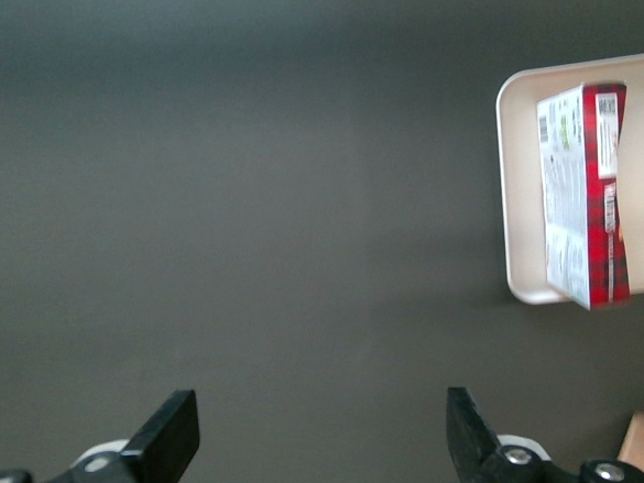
Input: Vertically, in the gripper's view, how far is the red cookie box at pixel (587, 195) from the jaws' center line? Measure in centimeters. Reply in plain English.
Output: The gripper's vertical error to the red cookie box, expressed in its own frame, is 6.8 centimeters up.
Input: Vertically, in the gripper's view, how far is the tray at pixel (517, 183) from the jaws' center line? Measure in centimeters. Reply in plain English.
Output: The gripper's vertical error to the tray, expressed in its own frame, is 7.9 centimeters up.
Input: Measured only along the gripper's pointing direction, how far away from the fingertips is the tray? Measure in centimeters. Reply in plain English.
Output: Along where the gripper points, the separation between its tips and the tray is 35.2 centimeters.
Input: Am I to the right of the tray, meaning I should slide left? Reply YES or NO.
Output: NO
